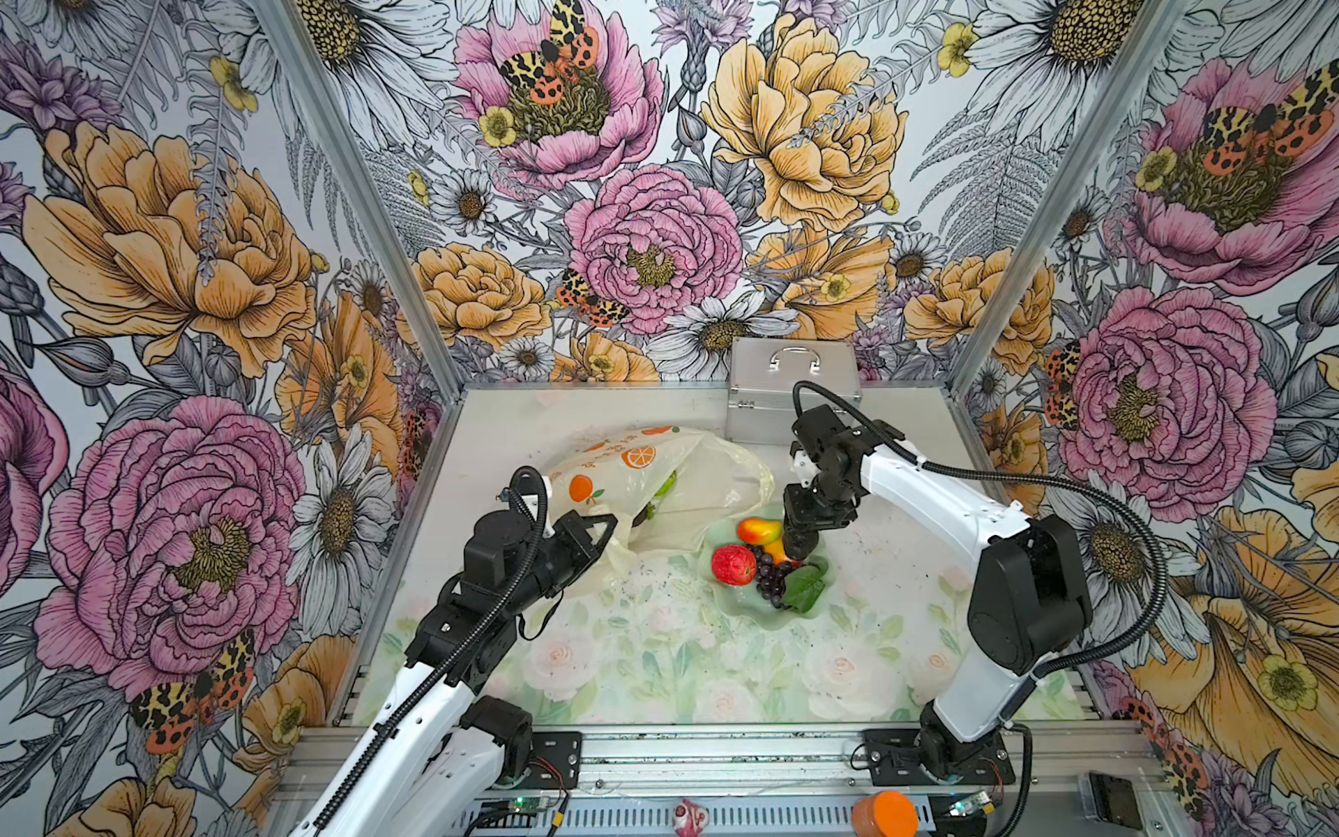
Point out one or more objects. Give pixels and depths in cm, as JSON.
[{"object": "green leaf grape bunch", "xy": [796, 587], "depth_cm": 83.9}]
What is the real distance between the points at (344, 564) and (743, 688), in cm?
68.2
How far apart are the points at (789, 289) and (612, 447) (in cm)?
50.1
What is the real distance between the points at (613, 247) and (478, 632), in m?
0.761
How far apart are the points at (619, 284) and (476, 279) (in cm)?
28.8
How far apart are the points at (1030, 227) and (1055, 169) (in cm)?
10.1
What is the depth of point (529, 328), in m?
1.166
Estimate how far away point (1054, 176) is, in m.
0.923
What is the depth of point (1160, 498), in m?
0.756
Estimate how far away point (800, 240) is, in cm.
101.6
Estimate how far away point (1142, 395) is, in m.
0.784
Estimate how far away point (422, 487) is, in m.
1.123
